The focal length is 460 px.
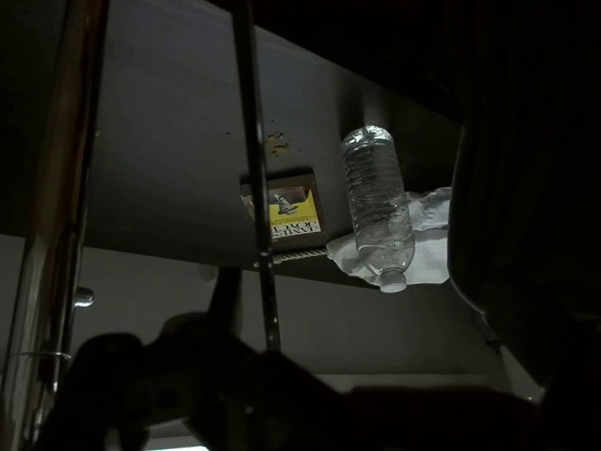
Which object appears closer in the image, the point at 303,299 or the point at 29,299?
the point at 29,299

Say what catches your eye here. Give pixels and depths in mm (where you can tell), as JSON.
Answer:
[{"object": "thin dark bar there", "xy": [253, 125]}, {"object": "bottle", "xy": [377, 200], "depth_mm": 498}]

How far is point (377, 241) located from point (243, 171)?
0.213 meters

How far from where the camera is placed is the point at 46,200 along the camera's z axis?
211 millimetres

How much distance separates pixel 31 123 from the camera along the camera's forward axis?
1.554 feet

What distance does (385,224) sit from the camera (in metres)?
0.489

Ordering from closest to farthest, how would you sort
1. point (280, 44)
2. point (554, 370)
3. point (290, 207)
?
point (554, 370) < point (280, 44) < point (290, 207)

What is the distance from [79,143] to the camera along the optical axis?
0.232 meters

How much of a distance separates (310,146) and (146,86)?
205mm

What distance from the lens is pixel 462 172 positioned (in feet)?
1.805

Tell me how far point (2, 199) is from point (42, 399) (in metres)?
0.524

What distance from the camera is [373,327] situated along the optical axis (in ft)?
4.842

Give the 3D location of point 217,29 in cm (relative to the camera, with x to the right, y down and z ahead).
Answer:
(-7.1, -16.8, 39.1)

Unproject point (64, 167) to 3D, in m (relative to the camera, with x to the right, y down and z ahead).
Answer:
(-0.117, -0.029, 0.222)

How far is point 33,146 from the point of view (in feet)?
1.661

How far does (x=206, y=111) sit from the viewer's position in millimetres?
486

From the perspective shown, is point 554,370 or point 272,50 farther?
point 272,50

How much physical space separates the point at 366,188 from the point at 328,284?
970mm
